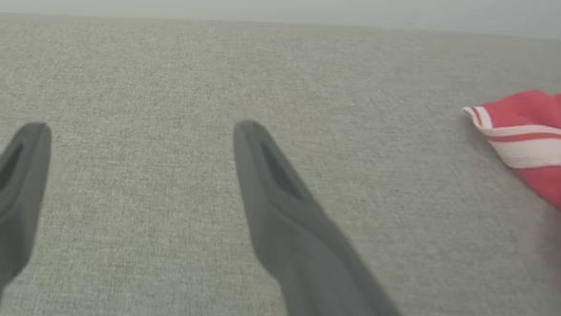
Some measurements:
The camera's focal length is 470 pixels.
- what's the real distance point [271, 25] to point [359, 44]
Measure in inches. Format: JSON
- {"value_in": 3.1}
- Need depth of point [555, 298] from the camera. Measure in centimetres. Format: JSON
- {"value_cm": 23.2}
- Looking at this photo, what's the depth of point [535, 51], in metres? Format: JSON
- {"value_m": 0.432}
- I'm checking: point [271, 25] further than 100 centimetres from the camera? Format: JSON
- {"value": false}
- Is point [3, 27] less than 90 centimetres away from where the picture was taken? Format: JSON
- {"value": true}
